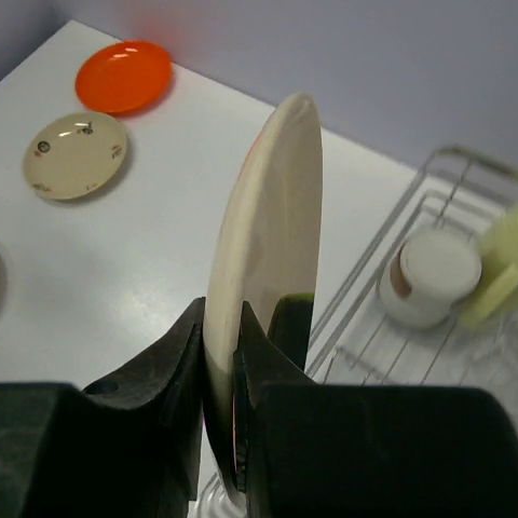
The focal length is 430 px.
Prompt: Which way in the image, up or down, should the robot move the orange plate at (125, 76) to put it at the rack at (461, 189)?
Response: down

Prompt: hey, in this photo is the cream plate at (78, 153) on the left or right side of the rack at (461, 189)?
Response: left

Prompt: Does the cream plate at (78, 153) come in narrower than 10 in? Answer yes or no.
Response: Yes

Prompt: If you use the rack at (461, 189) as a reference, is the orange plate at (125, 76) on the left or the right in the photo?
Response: left

